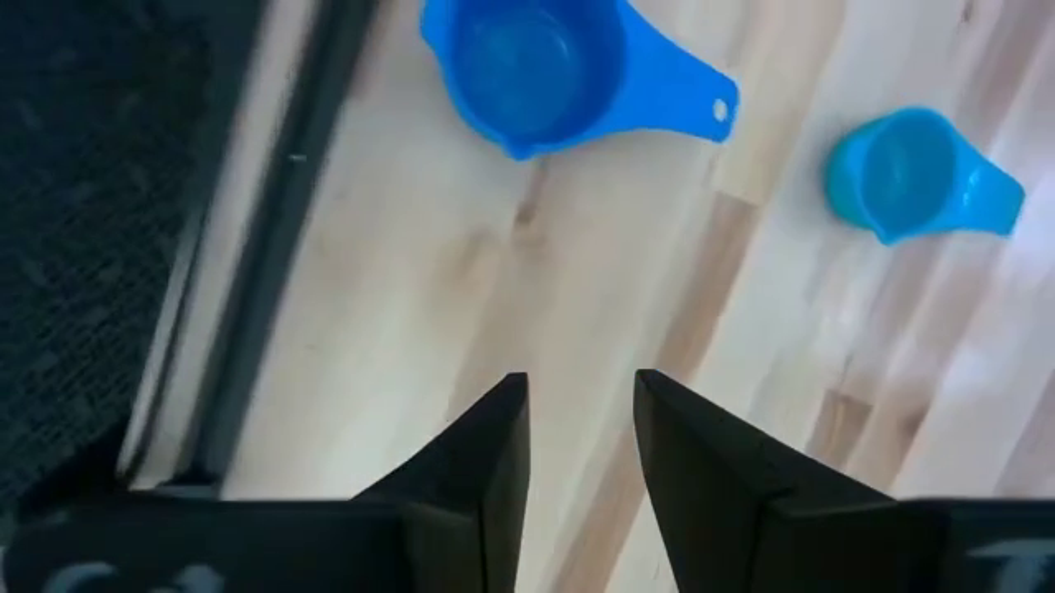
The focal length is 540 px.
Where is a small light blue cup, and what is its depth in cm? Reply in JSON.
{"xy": [914, 183], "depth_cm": 29.3}
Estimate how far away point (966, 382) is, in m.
0.355
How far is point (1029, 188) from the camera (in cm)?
33.5
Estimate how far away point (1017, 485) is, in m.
0.382
